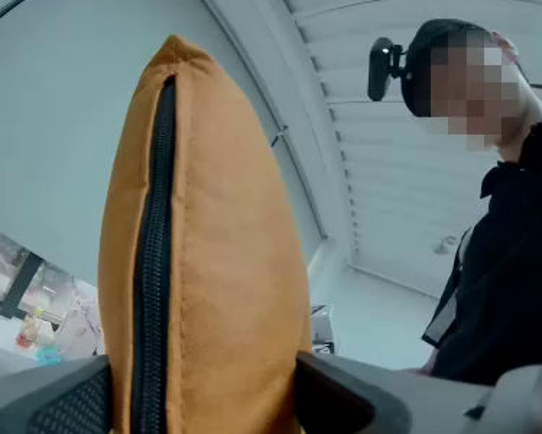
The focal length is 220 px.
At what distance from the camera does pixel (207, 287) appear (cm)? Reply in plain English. I'd estimate 7.7 centimeters.
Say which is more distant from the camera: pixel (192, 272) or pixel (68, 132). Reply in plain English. It would be pixel (68, 132).
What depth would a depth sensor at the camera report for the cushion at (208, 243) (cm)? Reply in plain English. Its depth is about 8.3 centimeters.
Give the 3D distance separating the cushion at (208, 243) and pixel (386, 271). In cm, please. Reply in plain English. ~412.1 centimeters
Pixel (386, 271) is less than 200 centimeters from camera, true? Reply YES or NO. NO
